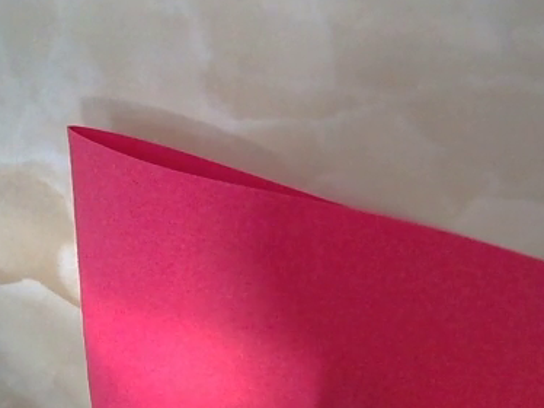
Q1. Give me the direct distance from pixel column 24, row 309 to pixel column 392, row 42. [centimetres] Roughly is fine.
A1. 10 cm

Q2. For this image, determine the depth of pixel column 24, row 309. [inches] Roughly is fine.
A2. 5 in

